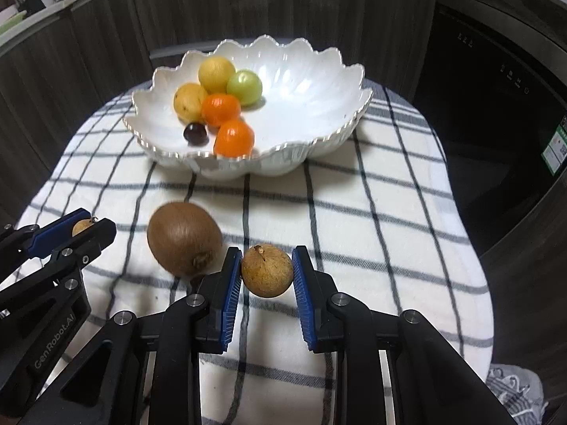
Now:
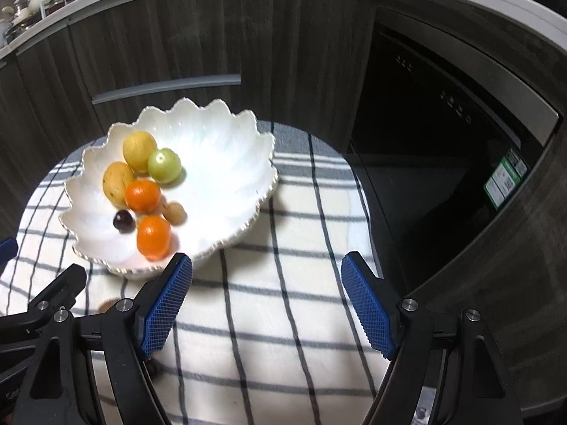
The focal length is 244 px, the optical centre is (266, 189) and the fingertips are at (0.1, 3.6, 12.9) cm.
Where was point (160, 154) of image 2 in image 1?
[243, 74]
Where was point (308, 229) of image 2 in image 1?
[393, 160]
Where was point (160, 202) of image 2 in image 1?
[237, 121]
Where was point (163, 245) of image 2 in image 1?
[247, 146]
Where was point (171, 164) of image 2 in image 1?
[253, 85]
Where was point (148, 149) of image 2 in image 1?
[228, 72]
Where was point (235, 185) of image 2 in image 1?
[319, 112]
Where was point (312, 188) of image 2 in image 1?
[392, 127]
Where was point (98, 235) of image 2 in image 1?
[165, 143]
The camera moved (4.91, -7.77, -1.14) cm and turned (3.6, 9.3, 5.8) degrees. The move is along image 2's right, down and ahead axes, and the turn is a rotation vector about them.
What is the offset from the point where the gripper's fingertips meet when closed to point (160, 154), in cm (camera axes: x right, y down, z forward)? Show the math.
In image 1: (243, 74)
Lens distortion: too large to triangulate
Depth ~ 29.6 cm
Right of the camera ~ -13.9 cm
Down from the camera ~ -4.6 cm
From the fingertips = (right, down, depth) - fingertips = (-13.9, -4.6, 29.6) - (0.1, 3.6, 12.9) = (-14.0, -8.2, 16.7) cm
Would the fingertips close on that exact spot? no
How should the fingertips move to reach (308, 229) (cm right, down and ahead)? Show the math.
In image 1: (393, 160)
Lens distortion: too large to triangulate
Depth ~ 28.6 cm
Right of the camera ~ 5.1 cm
Down from the camera ~ 4.8 cm
From the fingertips = (right, down, depth) - fingertips = (5.1, 4.8, 28.6) - (0.1, 3.6, 12.9) = (5.0, 1.2, 15.7) cm
Would the fingertips close on that exact spot? no
